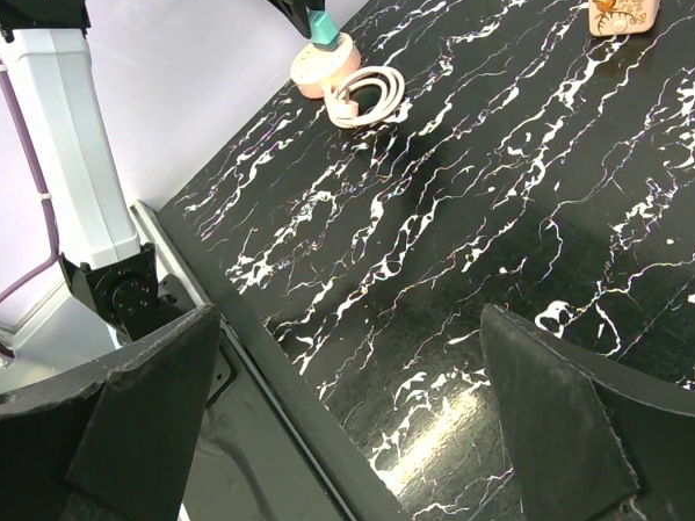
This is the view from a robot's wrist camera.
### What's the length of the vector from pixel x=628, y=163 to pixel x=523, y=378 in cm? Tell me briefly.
Best guess: 35.9 centimetres.

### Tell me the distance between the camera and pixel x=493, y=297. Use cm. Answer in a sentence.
It's 38.6 centimetres away.

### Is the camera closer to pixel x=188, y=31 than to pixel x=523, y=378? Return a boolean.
False

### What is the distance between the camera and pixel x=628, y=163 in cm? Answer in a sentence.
I'd estimate 38.7 centimetres.

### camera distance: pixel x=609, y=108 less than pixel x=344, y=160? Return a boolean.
True

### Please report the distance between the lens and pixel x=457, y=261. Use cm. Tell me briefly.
Roughly 41.9 centimetres.

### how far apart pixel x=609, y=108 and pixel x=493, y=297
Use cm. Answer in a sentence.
My estimate is 21.7 centimetres.

